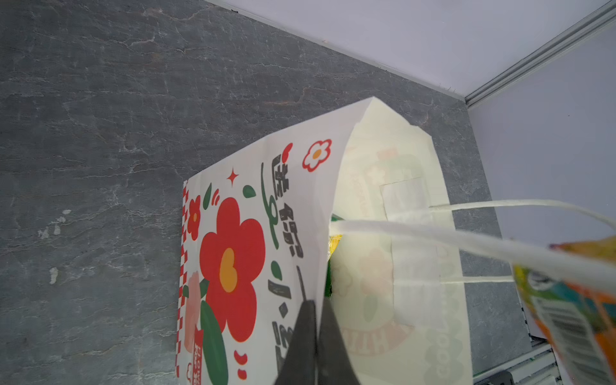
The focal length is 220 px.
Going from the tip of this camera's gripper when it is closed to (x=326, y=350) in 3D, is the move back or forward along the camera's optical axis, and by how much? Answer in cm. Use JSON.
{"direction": "back", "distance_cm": 2.9}

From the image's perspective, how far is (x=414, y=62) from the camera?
24.65 inches

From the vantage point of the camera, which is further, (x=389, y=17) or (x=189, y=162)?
(x=389, y=17)

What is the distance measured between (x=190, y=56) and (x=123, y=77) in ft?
0.359

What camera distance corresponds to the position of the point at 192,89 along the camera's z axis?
37.0cm

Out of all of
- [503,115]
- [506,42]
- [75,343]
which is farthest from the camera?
[503,115]

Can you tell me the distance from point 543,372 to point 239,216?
33.70 inches

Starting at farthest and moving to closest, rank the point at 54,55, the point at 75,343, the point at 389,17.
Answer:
1. the point at 389,17
2. the point at 54,55
3. the point at 75,343

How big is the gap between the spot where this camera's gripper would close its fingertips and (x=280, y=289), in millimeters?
24

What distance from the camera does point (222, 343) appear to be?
0.153m

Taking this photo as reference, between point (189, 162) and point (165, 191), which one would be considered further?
point (189, 162)

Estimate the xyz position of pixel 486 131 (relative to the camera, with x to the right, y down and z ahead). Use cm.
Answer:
(59.3, -18.4, 73.3)

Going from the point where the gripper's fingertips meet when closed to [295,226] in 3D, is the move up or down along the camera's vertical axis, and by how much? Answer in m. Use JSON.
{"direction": "up", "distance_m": 0.034}

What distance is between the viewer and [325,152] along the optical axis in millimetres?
104

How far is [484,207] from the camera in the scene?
63.2cm

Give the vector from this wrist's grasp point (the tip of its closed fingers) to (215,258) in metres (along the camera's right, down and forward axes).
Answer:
(-0.079, 0.002, 0.085)

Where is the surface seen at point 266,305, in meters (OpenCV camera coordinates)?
(-0.025, 0.061, 0.122)

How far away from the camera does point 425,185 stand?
0.194 m

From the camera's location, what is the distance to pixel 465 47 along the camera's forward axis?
1.953 ft

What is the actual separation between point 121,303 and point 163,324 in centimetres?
5.5

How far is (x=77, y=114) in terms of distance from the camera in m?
0.296

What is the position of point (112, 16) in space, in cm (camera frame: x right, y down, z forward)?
(-32.1, -26.0, 34.8)

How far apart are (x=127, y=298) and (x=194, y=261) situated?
13.5 cm

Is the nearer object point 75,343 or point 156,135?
point 75,343

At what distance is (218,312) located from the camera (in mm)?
161

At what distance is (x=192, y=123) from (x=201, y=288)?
26.3 cm

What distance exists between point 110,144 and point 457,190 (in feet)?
2.451
